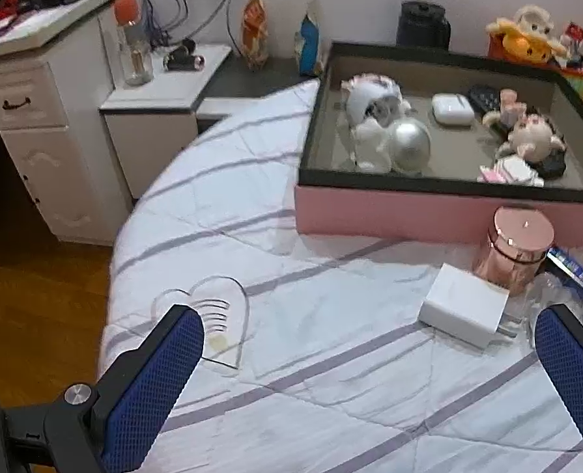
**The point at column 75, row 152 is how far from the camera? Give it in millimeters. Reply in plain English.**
The camera sees the point at column 75, row 152 at a depth of 955 mm.

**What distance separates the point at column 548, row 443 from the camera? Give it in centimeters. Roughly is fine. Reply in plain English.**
The camera is separated from the point at column 548, row 443 by 17 cm.

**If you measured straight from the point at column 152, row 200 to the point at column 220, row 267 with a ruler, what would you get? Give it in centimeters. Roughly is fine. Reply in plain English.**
The estimated distance from the point at column 220, row 267 to the point at column 152, row 200 is 10 cm.

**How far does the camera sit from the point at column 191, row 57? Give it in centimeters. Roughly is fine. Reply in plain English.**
From where the picture was taken, the point at column 191, row 57 is about 107 cm away.

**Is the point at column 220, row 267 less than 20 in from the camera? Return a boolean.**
true

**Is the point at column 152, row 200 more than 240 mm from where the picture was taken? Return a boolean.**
true

